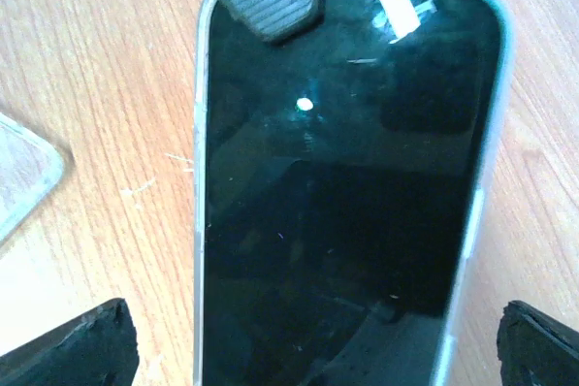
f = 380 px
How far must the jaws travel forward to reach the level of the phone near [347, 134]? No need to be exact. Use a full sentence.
The approach-axis offset between the TCP and the phone near [347, 134] is 18 mm.
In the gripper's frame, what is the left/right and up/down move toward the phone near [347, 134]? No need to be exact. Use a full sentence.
In the plane perpendicular to the gripper's axis, the tool must move to align with the phone near [347, 134] by 7 mm right and 41 mm up.
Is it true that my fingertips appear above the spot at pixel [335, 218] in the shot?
No.
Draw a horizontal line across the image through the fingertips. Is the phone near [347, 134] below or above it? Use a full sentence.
The phone near [347, 134] appears above the fingertips in the image.
